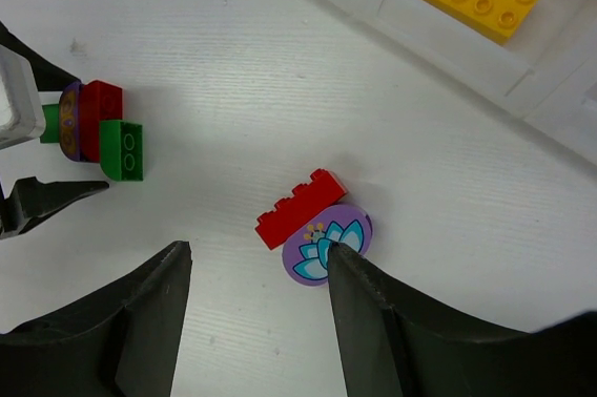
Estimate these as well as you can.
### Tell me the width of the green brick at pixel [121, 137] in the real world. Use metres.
0.034

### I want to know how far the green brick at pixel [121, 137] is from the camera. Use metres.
0.317

